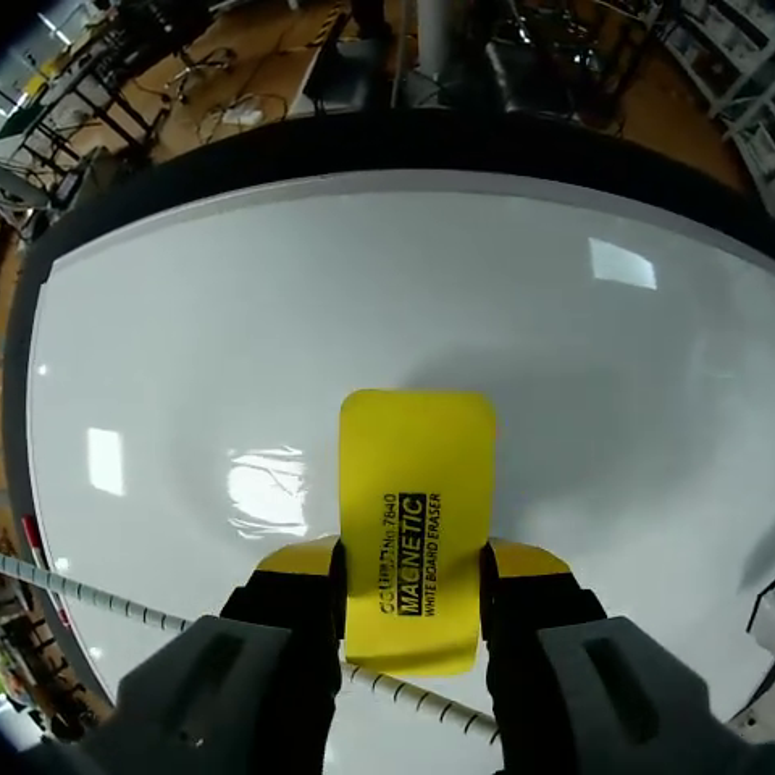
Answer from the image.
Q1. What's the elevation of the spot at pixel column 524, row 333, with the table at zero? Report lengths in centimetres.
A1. 0.0 centimetres

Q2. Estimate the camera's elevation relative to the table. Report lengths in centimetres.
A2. 15.4 centimetres

